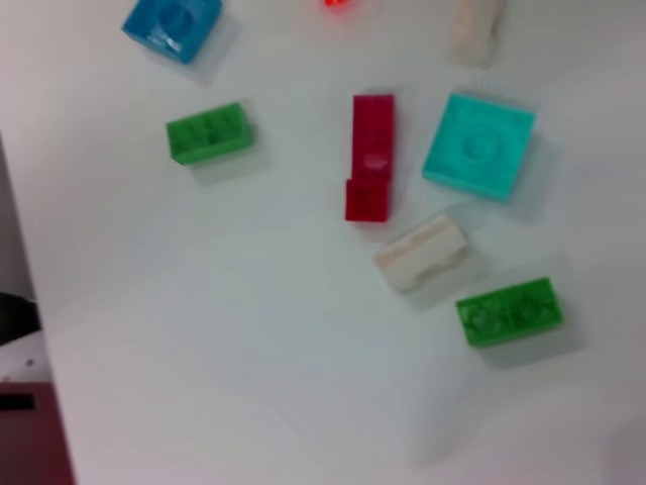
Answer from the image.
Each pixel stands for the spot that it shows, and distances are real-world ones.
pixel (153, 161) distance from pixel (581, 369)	18.3 cm.
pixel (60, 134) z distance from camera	27.1 cm.
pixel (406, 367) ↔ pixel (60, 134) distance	18.0 cm.
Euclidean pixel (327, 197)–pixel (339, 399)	7.6 cm.
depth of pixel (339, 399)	21.9 cm.
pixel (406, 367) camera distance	21.7 cm.
